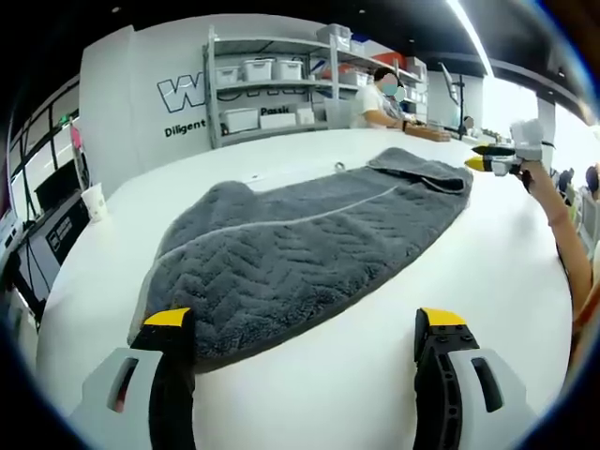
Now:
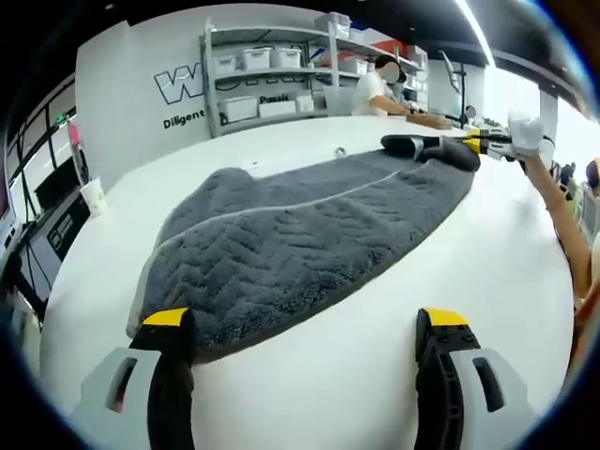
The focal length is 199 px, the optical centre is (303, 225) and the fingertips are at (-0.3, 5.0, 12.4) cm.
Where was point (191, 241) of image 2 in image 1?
[192, 253]
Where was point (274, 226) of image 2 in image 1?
[274, 241]
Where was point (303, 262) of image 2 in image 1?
[301, 276]
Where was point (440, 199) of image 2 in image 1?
[437, 214]
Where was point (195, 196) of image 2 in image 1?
[196, 208]
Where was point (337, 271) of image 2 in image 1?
[334, 286]
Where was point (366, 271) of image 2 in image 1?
[362, 286]
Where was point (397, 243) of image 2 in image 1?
[393, 259]
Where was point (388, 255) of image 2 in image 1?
[384, 270]
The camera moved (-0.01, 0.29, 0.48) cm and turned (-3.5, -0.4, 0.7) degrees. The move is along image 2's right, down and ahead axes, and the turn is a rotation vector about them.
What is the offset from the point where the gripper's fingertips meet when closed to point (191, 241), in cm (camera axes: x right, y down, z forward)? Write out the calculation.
Same point in image 1: (192, 253)
Lens distortion: too large to triangulate
Depth by eye ≈ 15.5 cm
Right of the camera ≈ -9.9 cm
Down from the camera ≈ 1.4 cm
Offset = (right, down, depth) − fingertips = (-9.9, 1.4, 15.5) − (-0.3, 5.0, 12.4) = (-9.6, -3.6, 3.1) cm
Between the fingers? no
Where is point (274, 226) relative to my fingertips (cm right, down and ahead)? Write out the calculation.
Same point in image 1: (274, 241)
Lens distortion: small
With the camera's turn undone = (274, 241) rotated by (3.5, 0.4, -0.7) degrees = (276, 229)
Shift in y = 229 − 226 = 3 px, too small to triangulate
Depth by eye ≈ 18.0 cm
Right of the camera = (x − centre x) × depth ÷ focal length = (274 − 303) × 18.0 ÷ 199 = -2.6 cm
Down from the camera = (y − centre y) × depth ÷ focal length = (226 − 225) × 18.0 ÷ 199 = 0.1 cm
Offset = (right, down, depth) − fingertips = (-2.6, 0.1, 18.0) − (-0.3, 5.0, 12.4) = (-2.3, -4.9, 5.6) cm
Between the fingers? no
